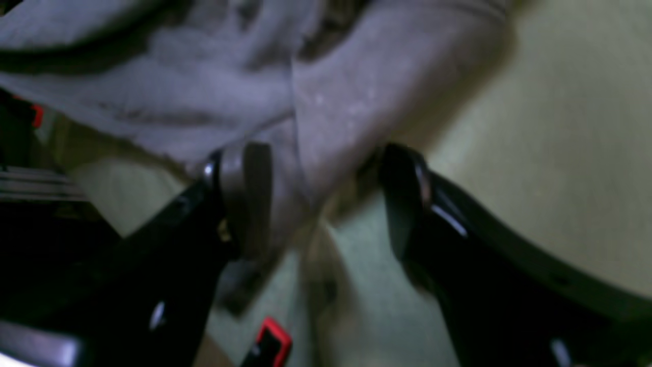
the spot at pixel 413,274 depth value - 10.2 cm
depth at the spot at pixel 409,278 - 10.3 cm
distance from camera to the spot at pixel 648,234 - 7.4 cm
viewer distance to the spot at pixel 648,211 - 7.5 cm
